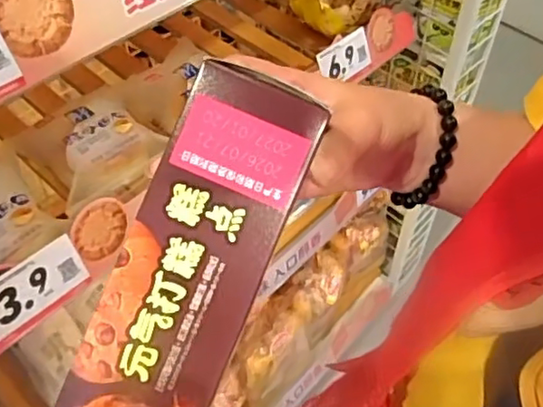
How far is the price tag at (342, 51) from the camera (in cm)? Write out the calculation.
Endpoints: (316, 63), (370, 47)
Real size ≈ 7.2 cm
Size in the image = √((370 − 316)² + (63 − 47)²) = 56 px
Focal length ≈ 610 px
Depth = focal length × real size / size in the image = 610 × 7.2 / 56 = 78.4 cm
